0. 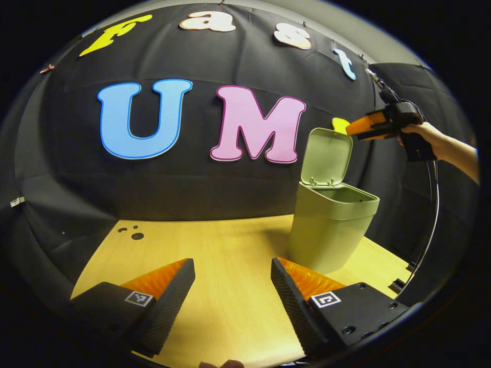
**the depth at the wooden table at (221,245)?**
20.3 inches

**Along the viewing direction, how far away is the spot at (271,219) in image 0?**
29.5 inches

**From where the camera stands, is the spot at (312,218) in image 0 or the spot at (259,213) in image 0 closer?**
the spot at (312,218) in image 0

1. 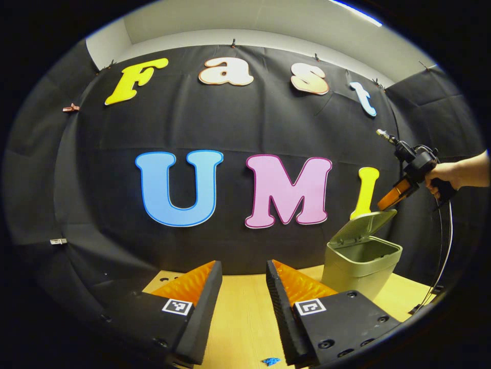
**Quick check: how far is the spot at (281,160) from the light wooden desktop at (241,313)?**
24.5 inches

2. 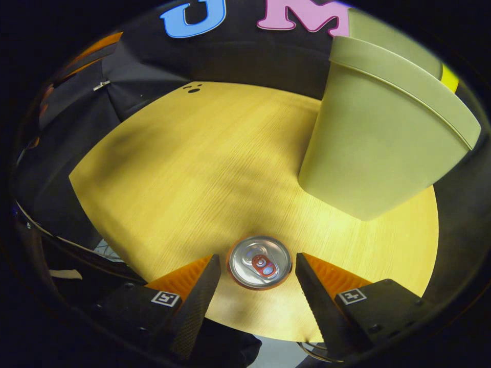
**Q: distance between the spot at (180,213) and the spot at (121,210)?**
5.6 inches

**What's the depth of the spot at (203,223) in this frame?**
9.7 inches

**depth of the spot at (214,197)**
10.7 inches

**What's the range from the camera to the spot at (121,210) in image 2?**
10.3 inches

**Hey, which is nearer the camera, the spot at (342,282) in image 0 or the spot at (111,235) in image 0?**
the spot at (342,282) in image 0

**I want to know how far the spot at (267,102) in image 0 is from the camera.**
20.2 inches

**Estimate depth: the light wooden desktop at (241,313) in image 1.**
15.0 inches

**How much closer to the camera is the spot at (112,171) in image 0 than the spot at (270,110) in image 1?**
5.9 inches

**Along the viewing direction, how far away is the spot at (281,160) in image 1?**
22.5 inches

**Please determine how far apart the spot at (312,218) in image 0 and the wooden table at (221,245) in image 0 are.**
12.4 inches

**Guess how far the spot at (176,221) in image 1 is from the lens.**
20.6 inches

